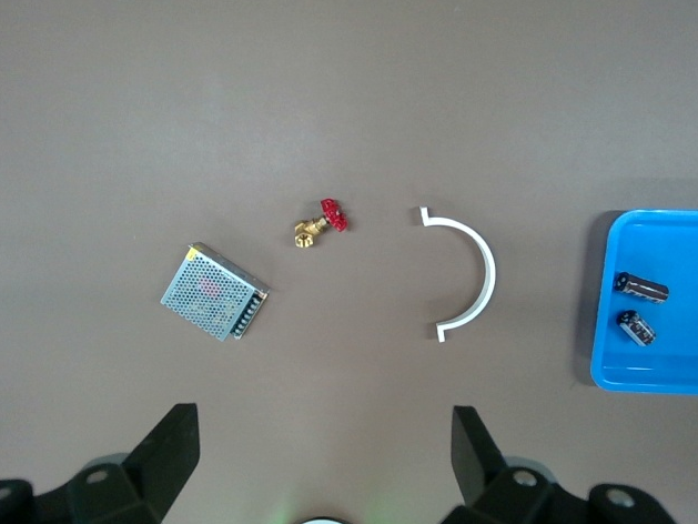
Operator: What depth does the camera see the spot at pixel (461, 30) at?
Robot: Close to 571mm.
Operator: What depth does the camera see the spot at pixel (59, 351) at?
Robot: Close to 685mm.
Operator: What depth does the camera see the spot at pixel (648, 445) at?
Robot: Close to 660mm.
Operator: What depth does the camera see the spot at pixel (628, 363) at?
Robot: Close to 637mm.
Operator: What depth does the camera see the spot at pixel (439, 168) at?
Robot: Close to 603mm.
